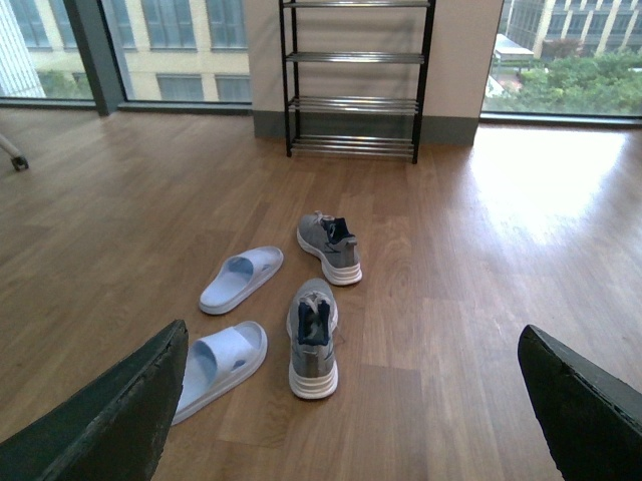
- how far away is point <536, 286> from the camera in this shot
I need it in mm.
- 909 millimeters
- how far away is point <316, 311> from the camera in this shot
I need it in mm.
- 670 millimeters
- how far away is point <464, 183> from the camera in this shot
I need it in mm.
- 1368 millimeters
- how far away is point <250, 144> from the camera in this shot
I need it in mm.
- 1684 millimeters
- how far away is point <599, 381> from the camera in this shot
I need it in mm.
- 77 millimeters
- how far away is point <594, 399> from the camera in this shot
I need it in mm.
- 74 millimeters
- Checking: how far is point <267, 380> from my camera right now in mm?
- 699 millimeters
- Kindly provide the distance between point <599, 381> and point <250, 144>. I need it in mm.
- 1707 millimeters
